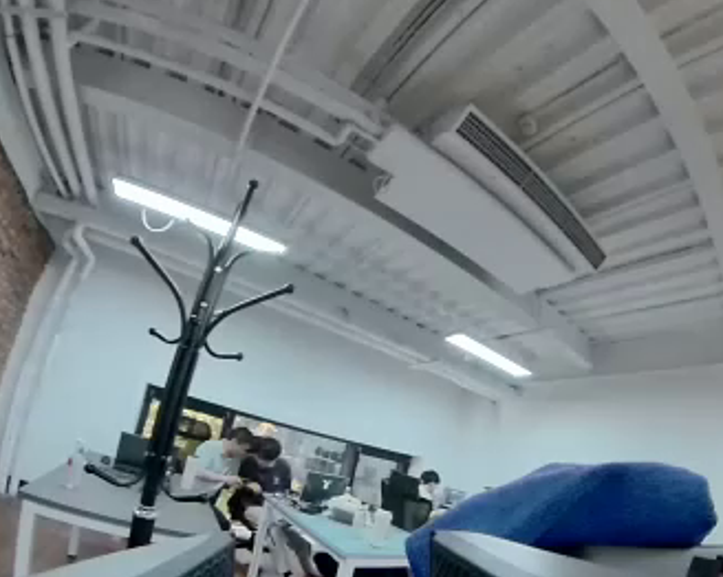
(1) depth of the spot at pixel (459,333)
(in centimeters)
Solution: 285
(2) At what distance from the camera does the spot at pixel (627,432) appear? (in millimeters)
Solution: 2910
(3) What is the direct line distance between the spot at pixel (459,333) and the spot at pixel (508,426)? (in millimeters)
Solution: 2274
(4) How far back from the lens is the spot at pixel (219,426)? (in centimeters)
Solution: 301
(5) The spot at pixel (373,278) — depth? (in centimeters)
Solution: 351
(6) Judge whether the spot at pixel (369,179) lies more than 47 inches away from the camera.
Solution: yes
